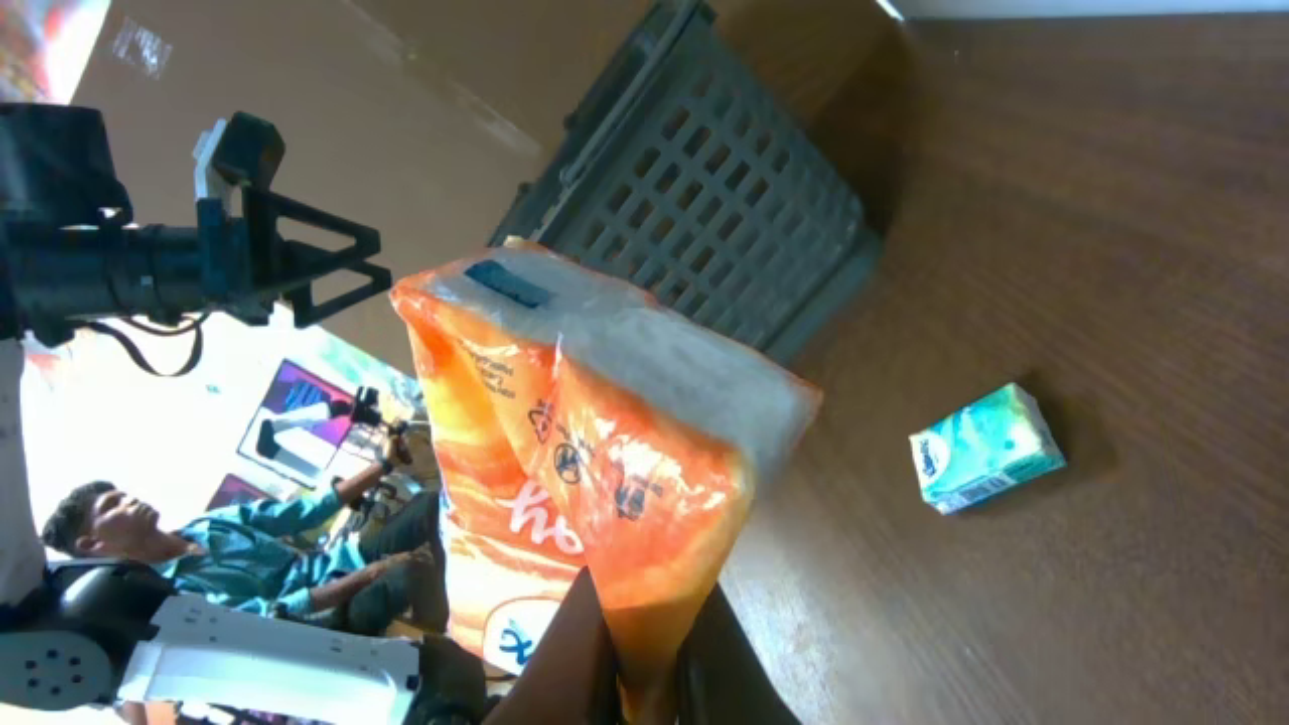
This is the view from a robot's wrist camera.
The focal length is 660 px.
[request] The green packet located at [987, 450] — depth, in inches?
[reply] 14.8 in.
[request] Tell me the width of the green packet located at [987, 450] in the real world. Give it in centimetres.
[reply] 5.1 cm.
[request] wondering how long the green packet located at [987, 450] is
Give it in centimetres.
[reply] 7.6 cm.
